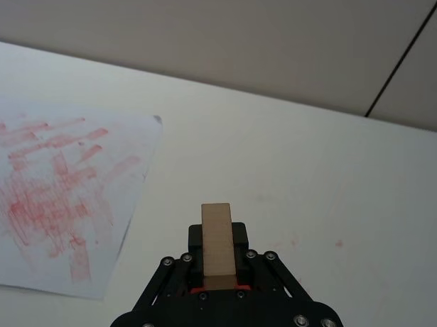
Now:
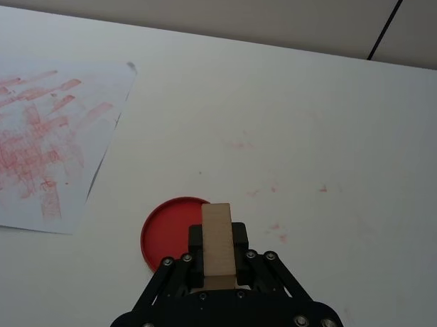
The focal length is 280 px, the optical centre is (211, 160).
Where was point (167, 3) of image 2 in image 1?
[192, 58]
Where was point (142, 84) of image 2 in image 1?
[169, 138]
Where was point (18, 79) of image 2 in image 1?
[46, 124]
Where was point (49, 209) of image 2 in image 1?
[78, 270]
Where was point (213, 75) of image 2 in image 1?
[236, 133]
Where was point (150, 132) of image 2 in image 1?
[178, 190]
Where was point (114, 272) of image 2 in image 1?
out of view
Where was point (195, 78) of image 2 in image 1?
[219, 135]
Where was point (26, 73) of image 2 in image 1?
[53, 118]
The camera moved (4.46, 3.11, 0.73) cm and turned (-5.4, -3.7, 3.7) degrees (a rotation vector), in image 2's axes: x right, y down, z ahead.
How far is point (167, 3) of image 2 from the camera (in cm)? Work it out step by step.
In image 1: (192, 58)
Lens distortion: small
With the camera's turn undone = (192, 58) rotated by (5.4, 3.7, -3.7) degrees = (202, 28)
Disparity in x = 202 - 167 = 35 px
Pixels from centre = 202 - 211 = -9 px
Depth = (focal length · move right - pixels from centre · move ahead) / disparity = (280 · 4.46 - (-9) · 0.73) / 35 = (1248.8 - (-6.57)) / 35 = 1255.37 / 35 = 35.9 cm
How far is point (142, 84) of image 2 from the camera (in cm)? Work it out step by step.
In image 1: (169, 138)
Lens distortion: small
With the camera's turn undone = (169, 138) rotated by (5.4, 3.7, -3.7) degrees = (185, 114)
Disparity in x = 185 - 142 = 43 px
Pixels from centre = 185 - 211 = -26 px
Depth = (focal length · move right - pixels from centre · move ahead) / disparity = (280 · 4.46 - (-26) · 0.73) / 43 = (1248.8 - (-18.98)) / 43 = 1267.78 / 43 = 29.5 cm
